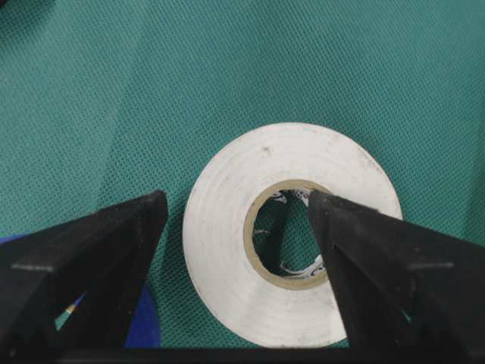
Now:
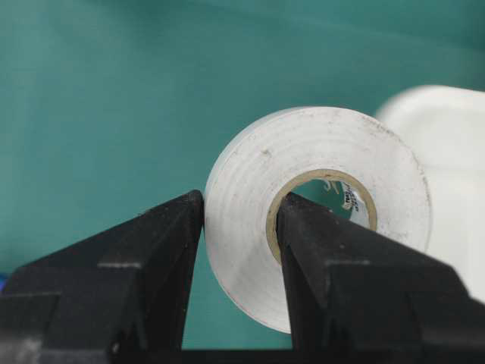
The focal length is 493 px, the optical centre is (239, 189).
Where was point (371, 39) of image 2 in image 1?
out of view
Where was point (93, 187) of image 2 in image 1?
[215, 140]
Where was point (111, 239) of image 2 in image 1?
on the gripper
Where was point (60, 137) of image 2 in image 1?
[181, 72]
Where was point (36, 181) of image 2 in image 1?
[147, 123]
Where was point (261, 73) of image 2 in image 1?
[431, 30]
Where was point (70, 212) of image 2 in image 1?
[183, 167]
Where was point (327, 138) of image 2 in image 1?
moved
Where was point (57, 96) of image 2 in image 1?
[184, 21]
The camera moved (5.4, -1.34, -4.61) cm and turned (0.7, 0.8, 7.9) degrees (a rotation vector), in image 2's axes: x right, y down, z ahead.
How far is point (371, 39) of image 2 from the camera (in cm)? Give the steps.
In image 1: out of view, so can't triangulate
Depth ≈ 25.5 cm
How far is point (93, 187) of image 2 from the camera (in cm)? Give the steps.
In image 1: (215, 140)
Lens distortion: small
With the camera's turn undone = (215, 140) rotated by (-0.7, -0.8, -7.9) degrees = (202, 150)
Shift in x = 202 − 93 = 109 px
Pixels from centre = 202 − 239 = -37 px
Depth = (focal length × move right − pixels from centre × move ahead) / shift = (493 × 5.4 − (-37) × (-4.61)) / 109 = (2662.2 − 170.57) / 109 = 2491.63 / 109 = 22.9 cm
